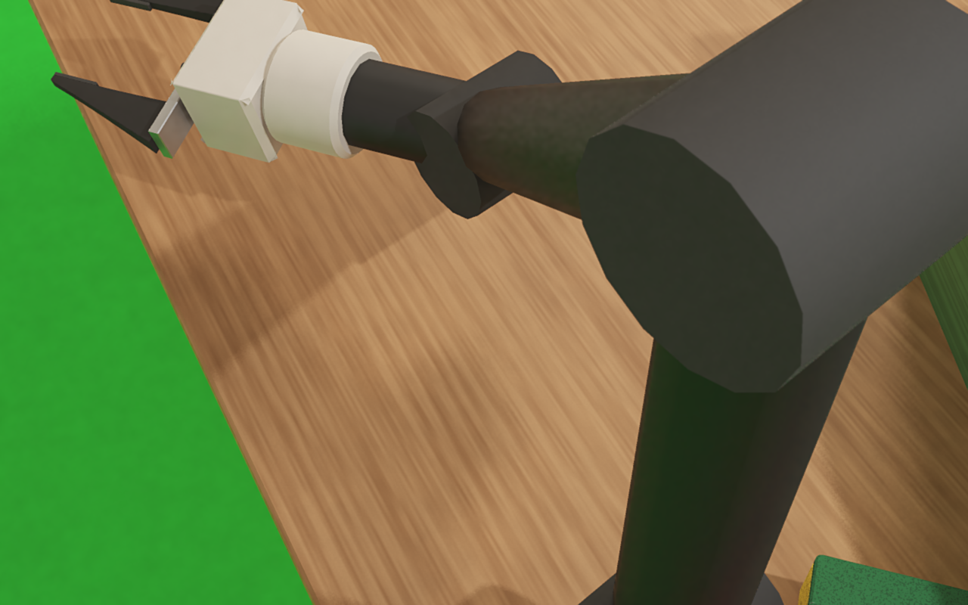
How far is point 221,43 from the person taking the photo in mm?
591

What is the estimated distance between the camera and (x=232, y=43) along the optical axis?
1.935 feet

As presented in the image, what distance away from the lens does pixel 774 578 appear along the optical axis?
1.793ft

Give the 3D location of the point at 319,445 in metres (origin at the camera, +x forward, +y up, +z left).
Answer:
(0.593, -0.071, 0.082)

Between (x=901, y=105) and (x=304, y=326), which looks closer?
(x=901, y=105)

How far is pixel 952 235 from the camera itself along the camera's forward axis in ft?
0.72

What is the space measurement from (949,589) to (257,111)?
38.2 centimetres

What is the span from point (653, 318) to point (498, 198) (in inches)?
12.85

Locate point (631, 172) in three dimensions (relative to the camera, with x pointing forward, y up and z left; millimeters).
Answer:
(216, 24, -27)

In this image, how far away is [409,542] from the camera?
1.840 ft

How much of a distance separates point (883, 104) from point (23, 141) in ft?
6.03

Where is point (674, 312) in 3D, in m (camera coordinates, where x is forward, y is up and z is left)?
(0.232, -0.002, -0.037)

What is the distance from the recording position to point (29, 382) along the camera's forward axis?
1592mm

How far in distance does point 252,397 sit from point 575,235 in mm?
198

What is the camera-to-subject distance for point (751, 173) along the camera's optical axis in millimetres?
196

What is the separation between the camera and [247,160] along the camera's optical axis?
707 mm

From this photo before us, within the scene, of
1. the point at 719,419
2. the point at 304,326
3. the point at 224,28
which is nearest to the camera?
the point at 719,419

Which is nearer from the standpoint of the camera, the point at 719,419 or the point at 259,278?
the point at 719,419

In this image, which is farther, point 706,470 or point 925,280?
point 925,280

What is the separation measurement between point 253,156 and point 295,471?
16.3 cm

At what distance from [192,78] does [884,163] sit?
44.2 centimetres

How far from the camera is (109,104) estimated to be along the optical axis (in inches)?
24.06

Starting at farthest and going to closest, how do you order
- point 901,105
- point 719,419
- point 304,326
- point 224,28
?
point 304,326
point 224,28
point 719,419
point 901,105
